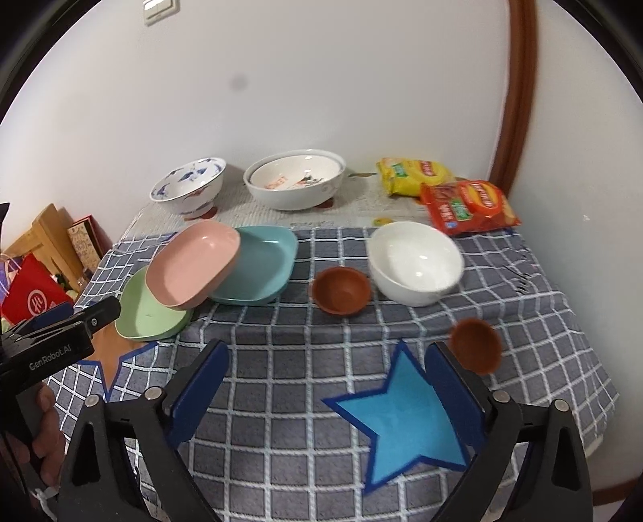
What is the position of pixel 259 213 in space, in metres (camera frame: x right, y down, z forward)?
(-0.130, -0.116, 0.460)

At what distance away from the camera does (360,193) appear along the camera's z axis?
19.44 inches

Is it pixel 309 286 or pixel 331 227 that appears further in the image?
pixel 331 227

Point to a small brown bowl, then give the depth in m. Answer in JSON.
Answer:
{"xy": [476, 345], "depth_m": 0.246}

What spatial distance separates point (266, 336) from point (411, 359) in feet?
0.547

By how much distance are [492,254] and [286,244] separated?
0.351 meters

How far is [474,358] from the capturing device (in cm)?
23.7

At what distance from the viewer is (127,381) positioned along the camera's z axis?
0.232 m

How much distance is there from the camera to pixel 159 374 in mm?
237

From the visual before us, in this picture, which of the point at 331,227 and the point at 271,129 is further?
the point at 271,129

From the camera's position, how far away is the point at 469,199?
37.5 cm

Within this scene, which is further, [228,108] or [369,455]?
[228,108]

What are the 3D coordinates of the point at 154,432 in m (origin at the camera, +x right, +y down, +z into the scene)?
(-0.048, 0.044, 0.045)

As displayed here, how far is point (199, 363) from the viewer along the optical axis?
82 millimetres

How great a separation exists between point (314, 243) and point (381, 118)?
0.344m

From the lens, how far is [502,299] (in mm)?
276

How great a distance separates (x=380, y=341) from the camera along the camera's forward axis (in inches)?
10.65

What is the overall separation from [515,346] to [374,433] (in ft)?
0.702
